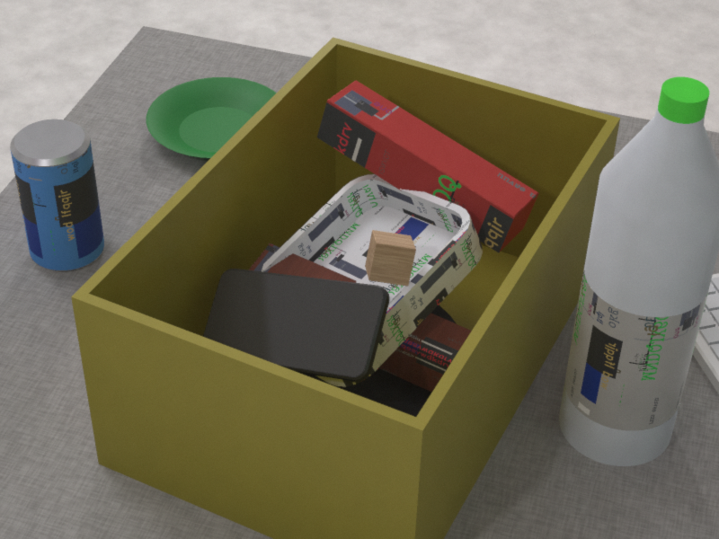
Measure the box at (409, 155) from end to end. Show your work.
True span: about 18.3 cm
Edge pixels: (326, 104), (524, 226)
Apparent span = sqrt((524 - 326)^2 + (226 - 104)^2) = 233 px
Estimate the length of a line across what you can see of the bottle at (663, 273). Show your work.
True span: about 8.5 cm
Edge pixels: (586, 260), (710, 281)
Apparent span = sqrt((710 - 586)^2 + (281 - 260)^2) = 126 px
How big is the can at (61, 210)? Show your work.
True span: about 13.3 cm
Edge pixels: (45, 119), (73, 270)
Apparent span = sqrt((73 - 45)^2 + (270 - 119)^2) = 154 px
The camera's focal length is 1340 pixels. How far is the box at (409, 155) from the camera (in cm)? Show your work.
Depth = focal length * true span / apparent span = 1340 * 18.3 / 233 = 105.2 cm
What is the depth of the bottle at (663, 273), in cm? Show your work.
Depth = focal length * true span / apparent span = 1340 * 8.5 / 126 = 90.4 cm
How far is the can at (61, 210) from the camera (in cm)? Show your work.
Depth = focal length * true span / apparent span = 1340 * 13.3 / 154 = 115.7 cm
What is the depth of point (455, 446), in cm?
90.6
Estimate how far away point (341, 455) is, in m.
0.866
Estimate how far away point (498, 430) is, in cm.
102.0
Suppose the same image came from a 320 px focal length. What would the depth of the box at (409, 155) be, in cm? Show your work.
Depth = focal length * true span / apparent span = 320 * 18.3 / 233 = 25.1 cm
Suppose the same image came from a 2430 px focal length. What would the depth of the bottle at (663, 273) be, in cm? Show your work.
Depth = focal length * true span / apparent span = 2430 * 8.5 / 126 = 163.9 cm
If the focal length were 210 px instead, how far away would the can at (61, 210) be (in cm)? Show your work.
Depth = focal length * true span / apparent span = 210 * 13.3 / 154 = 18.1 cm
